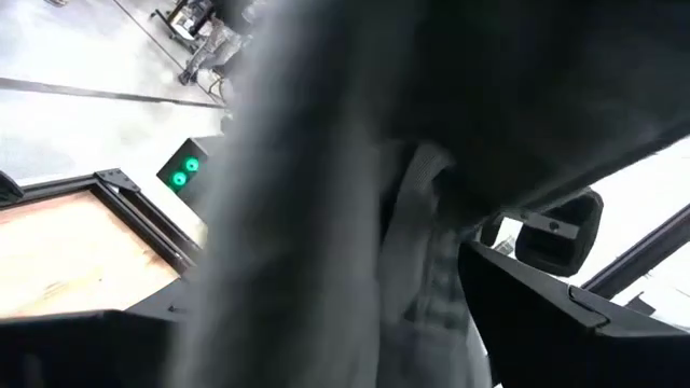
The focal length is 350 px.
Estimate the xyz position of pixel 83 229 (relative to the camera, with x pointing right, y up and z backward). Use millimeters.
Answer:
(-419, -50, -548)

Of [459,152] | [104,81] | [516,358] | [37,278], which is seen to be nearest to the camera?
[516,358]

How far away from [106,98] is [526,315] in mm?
3217

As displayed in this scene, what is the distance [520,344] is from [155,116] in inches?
136.24

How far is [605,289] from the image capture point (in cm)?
56.5

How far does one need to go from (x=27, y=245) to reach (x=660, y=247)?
0.92 meters

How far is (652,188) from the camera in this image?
2825 mm

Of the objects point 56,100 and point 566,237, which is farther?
point 56,100

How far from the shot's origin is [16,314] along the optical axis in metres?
0.40

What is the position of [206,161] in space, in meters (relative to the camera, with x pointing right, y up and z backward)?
(-0.856, 0.221, -2.112)

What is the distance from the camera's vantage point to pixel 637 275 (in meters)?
0.55

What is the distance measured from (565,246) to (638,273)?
44.2 centimetres

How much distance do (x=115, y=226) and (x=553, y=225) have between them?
2.155 ft

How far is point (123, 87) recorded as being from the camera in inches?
112.17

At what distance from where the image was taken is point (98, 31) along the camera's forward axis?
325.0 centimetres

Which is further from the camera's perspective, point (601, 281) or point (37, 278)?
point (601, 281)

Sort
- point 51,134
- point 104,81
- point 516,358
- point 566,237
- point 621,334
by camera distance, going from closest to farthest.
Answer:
point 621,334
point 516,358
point 566,237
point 51,134
point 104,81

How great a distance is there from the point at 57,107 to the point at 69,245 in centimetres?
217.1

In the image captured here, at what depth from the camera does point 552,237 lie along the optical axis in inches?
10.06

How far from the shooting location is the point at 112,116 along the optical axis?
8.132ft

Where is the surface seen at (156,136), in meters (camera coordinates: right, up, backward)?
(-1.528, 0.490, -2.780)

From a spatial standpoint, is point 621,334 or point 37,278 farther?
point 37,278

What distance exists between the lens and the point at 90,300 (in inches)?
18.62
